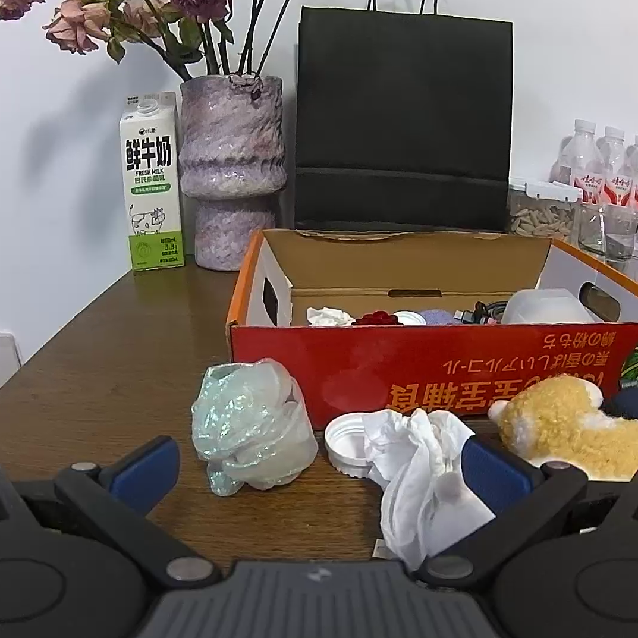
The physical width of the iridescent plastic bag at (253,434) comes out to 6 cm.
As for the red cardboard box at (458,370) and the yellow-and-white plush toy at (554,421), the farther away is the red cardboard box.
